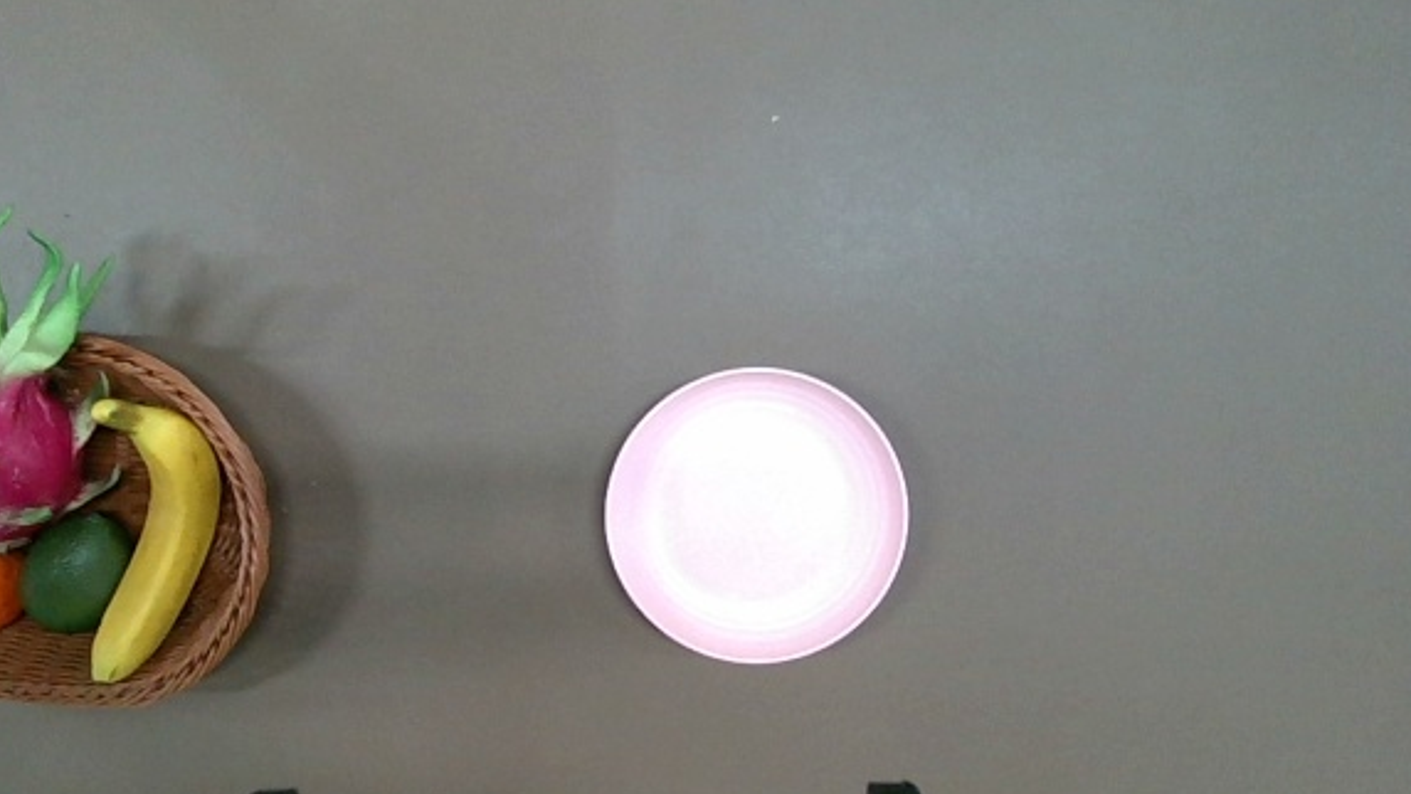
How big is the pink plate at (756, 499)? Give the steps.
True span: about 19.5 cm
Edges: (605, 515), (906, 515)
Apparent span = 906 - 605 = 301 px
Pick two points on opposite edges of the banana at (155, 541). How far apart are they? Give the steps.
True span: about 16.3 cm
Edges: (155, 408), (155, 652)
Apparent span = 652 - 408 = 244 px
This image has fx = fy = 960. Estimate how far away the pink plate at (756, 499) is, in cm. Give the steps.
Depth = focal length * true span / apparent span = 960 * 19.5 / 301 = 62.2 cm
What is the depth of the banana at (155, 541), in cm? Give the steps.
Depth = focal length * true span / apparent span = 960 * 16.3 / 244 = 64.1 cm
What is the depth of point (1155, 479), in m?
0.623
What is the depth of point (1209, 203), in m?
0.597
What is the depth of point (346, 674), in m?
0.678
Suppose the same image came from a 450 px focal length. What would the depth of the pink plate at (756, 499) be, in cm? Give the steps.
Depth = focal length * true span / apparent span = 450 * 19.5 / 301 = 29.2 cm
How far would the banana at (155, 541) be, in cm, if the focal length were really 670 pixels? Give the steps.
Depth = focal length * true span / apparent span = 670 * 16.3 / 244 = 44.8 cm
